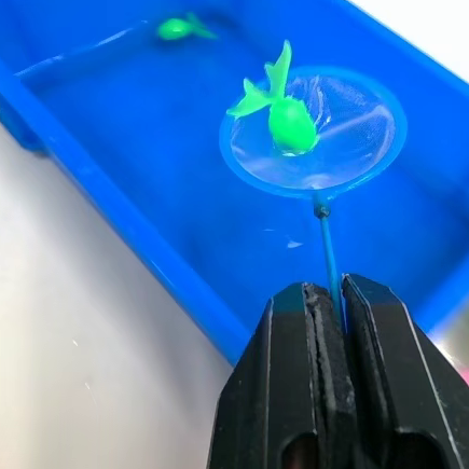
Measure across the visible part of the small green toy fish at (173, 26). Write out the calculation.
Real size: about 3.5 cm
Edges: (157, 28), (203, 25)
Size in pixels = sqrt((203 - 157)^2 + (28 - 25)^2) = 46 px
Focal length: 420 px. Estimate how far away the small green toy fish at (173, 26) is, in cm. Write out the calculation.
Depth = focal length * real size / size in pixels = 420 * 3.5 / 46 = 32.0 cm
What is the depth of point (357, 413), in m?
0.06
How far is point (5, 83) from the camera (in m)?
0.20
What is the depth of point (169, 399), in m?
0.21
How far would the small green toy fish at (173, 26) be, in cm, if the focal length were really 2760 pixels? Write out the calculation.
Depth = focal length * real size / size in pixels = 2760 * 3.5 / 46 = 210.0 cm
